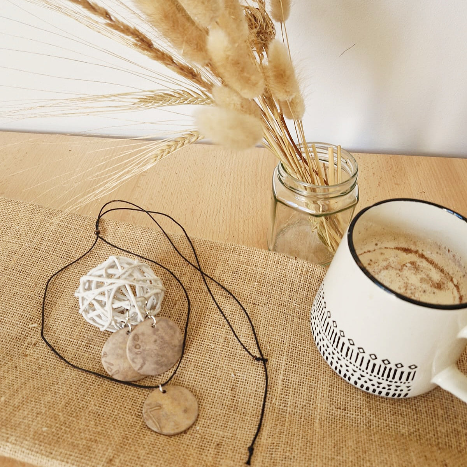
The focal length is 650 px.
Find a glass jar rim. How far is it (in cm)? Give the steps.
Position in the image: (319, 187)
Opposite edges: (280, 179), (357, 170)
Apparent size = √((357 − 280)² + (179 − 170)²) = 78 px
Physical size ≈ 5.3 cm
Distance = focal length × physical size ÷ apparent size = 650 × 5.3 ÷ 78 = 44.2 cm
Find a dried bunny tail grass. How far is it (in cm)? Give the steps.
Position in the image: (235, 64)
Opposite edges: (210, 30), (258, 95)
Apparent size = √((258 − 210)² + (95 − 30)²) = 81 px
Physical size ≈ 4.5 cm
Distance = focal length × physical size ÷ apparent size = 650 × 4.5 ÷ 81 = 36.1 cm
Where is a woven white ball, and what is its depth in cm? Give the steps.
Position in the image: (119, 294)
Opposite edges: (79, 303), (161, 283)
Apparent size = √((161 − 79)² + (303 − 283)²) = 84 px
Physical size ≈ 5.4 cm
Distance = focal length × physical size ÷ apparent size = 650 × 5.4 ÷ 84 = 41.8 cm
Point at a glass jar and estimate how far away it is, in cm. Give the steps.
Position in the image: (312, 209)
Opposite edges: (289, 255), (343, 149)
Apparent size = √((343 − 289)² + (255 − 149)²) = 119 px
Physical size ≈ 8.6 cm
Distance = focal length × physical size ÷ apparent size = 650 × 8.6 ÷ 119 = 47.0 cm
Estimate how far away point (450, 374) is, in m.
0.37
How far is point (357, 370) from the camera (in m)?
0.39
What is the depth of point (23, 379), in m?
0.40
